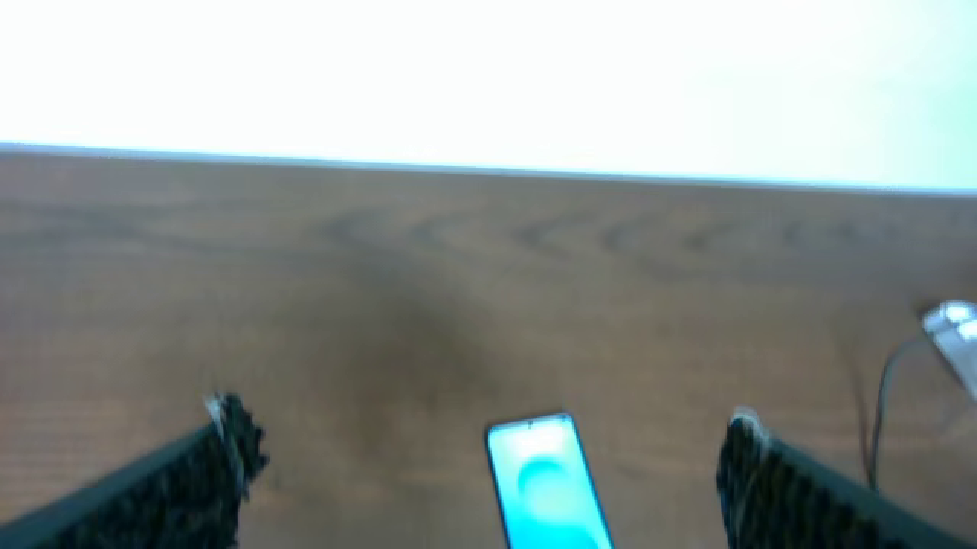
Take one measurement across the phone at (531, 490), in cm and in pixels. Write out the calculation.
Actual size ~ 7.1 cm
Edges: (499, 498), (590, 478)
Size in pixels = sqrt((590 - 499)**2 + (498 - 478)**2) = 93 px
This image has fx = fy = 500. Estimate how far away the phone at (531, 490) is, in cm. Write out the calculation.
Depth = focal length * actual size / size in pixels = 500 * 7.1 / 93 = 38.2 cm
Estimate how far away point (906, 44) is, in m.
0.517
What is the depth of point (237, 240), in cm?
46.2
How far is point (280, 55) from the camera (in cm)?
44.3
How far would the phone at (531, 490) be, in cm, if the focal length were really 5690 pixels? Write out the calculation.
Depth = focal length * actual size / size in pixels = 5690 * 7.1 / 93 = 434.4 cm
